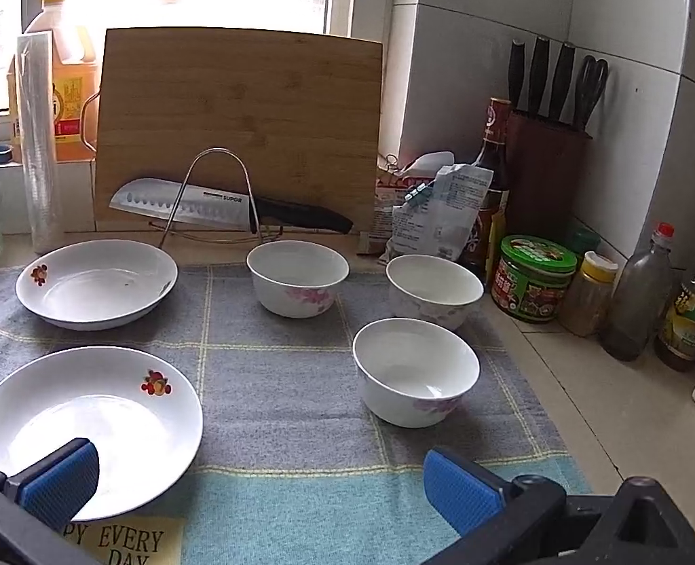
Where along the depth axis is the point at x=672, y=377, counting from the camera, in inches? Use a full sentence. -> Along the camera's viewing axis, the point at x=672, y=377 is 22.1 in out.
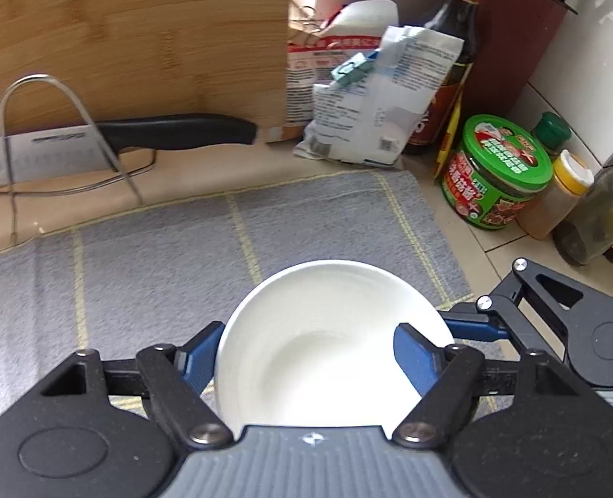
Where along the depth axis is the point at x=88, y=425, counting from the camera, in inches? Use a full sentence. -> Along the camera's viewing axis, the point at x=88, y=425 is 2.1 in out.
